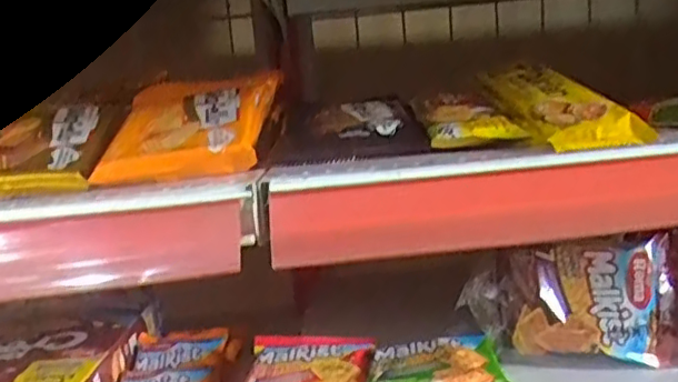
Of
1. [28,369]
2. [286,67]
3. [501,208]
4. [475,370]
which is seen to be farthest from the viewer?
[286,67]

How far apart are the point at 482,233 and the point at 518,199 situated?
2.5cm

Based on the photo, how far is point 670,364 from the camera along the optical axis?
413 millimetres

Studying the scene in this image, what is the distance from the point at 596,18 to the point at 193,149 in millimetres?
494

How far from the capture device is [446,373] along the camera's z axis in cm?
39.0

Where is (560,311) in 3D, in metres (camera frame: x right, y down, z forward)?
(0.140, 0.076, 0.415)

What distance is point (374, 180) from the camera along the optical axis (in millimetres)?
346

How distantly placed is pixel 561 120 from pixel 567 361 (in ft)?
0.511

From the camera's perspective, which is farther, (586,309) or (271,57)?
(271,57)

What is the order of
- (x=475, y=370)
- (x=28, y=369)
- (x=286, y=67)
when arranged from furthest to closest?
(x=286, y=67) → (x=28, y=369) → (x=475, y=370)

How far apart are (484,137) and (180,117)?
0.204m

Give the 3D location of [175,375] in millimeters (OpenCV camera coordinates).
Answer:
(-117, 132, 468)

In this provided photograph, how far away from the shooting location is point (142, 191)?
0.376 metres

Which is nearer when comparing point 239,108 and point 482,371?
point 482,371

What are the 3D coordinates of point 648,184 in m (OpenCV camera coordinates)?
(0.155, -0.003, 0.329)

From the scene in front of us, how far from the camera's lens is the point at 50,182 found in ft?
1.314

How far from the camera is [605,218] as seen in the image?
0.326 m

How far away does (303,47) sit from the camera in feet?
2.256

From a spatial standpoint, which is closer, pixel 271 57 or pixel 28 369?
pixel 28 369

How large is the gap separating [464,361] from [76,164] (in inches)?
10.65

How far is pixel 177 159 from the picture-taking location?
0.401m

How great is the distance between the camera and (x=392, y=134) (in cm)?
42.3
